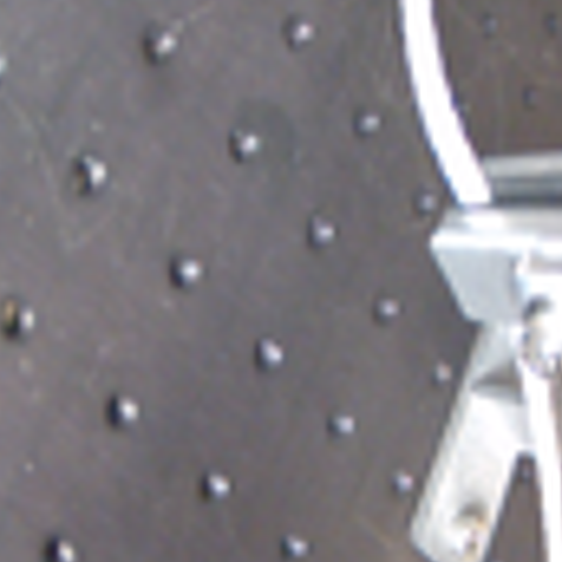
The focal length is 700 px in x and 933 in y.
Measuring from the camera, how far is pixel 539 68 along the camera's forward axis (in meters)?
0.21

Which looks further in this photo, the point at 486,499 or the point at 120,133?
the point at 486,499

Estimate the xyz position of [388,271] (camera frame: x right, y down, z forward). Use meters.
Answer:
(0.027, -0.002, 0.176)

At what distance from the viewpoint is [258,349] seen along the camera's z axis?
155 mm

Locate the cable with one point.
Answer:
(434, 81)

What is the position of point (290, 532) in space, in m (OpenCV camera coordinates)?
(0.002, 0.045, 0.161)

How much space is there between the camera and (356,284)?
170mm

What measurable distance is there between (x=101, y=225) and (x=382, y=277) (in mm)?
74

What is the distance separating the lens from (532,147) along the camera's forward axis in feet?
0.68

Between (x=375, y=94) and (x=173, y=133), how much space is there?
57mm

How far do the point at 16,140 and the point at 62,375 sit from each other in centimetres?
3.5

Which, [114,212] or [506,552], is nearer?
[114,212]

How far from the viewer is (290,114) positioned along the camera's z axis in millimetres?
158

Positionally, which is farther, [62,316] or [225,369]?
[225,369]

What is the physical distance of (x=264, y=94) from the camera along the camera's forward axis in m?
0.15

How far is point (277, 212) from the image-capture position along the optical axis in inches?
6.18

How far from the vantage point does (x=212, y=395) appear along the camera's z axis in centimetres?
14.9

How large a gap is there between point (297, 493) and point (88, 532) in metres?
0.05
